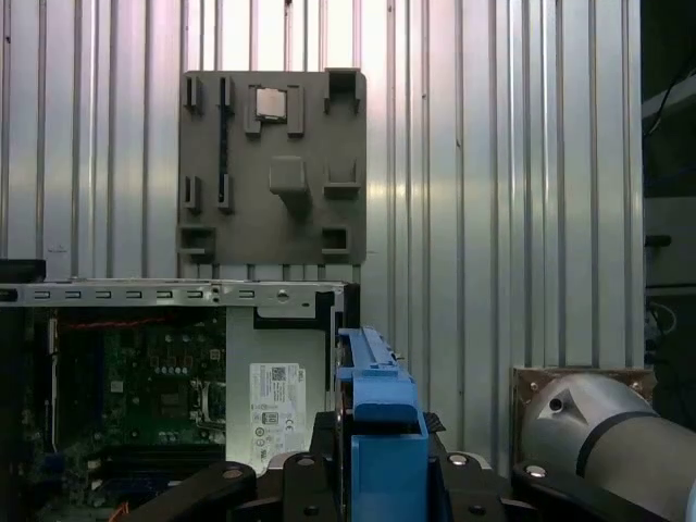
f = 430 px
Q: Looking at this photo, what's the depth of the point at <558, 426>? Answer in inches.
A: Roughly 17.2 in
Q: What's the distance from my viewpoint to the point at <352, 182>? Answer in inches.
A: Roughly 19.1 in
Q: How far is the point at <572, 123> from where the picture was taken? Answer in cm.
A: Roughly 50.2 cm
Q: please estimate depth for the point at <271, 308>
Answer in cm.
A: Roughly 31.9 cm
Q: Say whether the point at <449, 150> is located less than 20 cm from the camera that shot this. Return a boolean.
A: False
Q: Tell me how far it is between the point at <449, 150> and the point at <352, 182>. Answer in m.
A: Roughly 0.119 m
